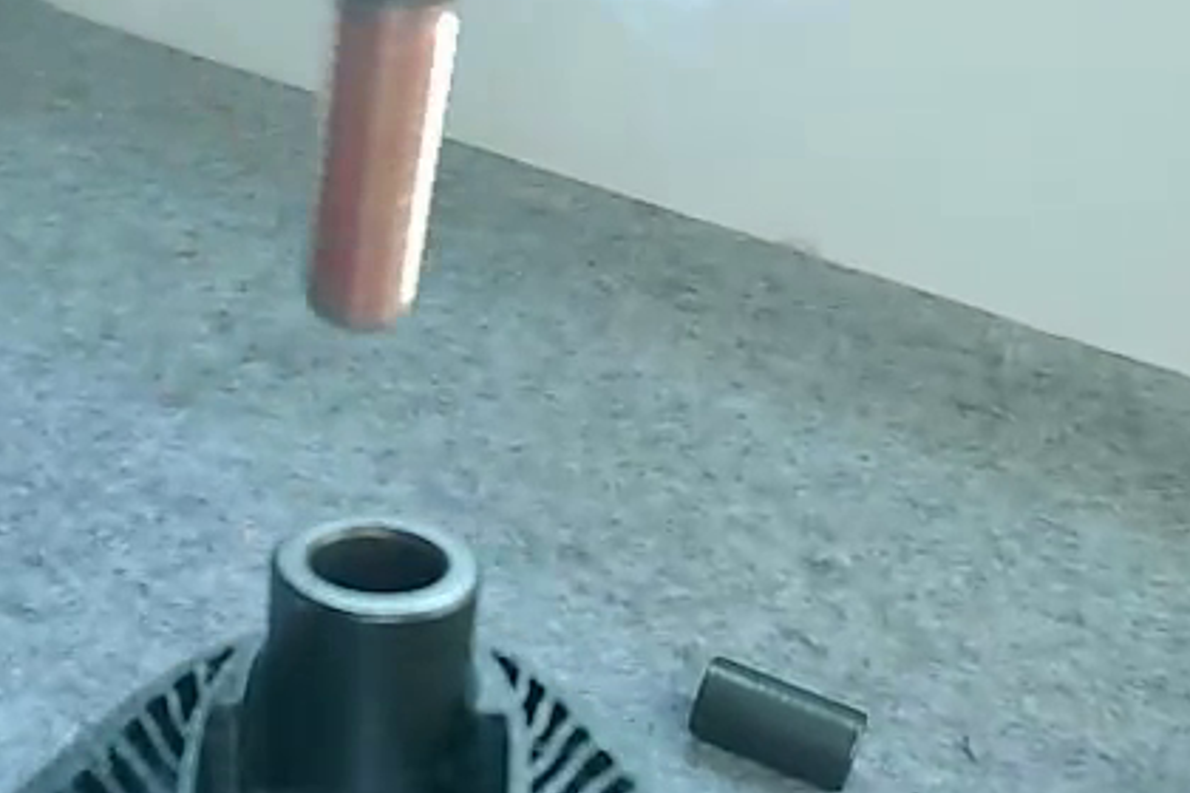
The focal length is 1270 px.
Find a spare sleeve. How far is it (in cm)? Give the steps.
Location: (780, 723)
Opposite edges: (760, 767), (791, 685)
Span in the image = √((791 - 760)² + (767 - 685)²) = 88 px
True span ≈ 1.9 cm
Depth = focal length × true span / span in the image = 1270 × 1.9 / 88 = 27.4 cm
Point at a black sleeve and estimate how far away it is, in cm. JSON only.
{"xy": [372, 726], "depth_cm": 11.6}
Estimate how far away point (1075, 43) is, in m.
0.409
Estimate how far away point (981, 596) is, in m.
0.329
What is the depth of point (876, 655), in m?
0.309
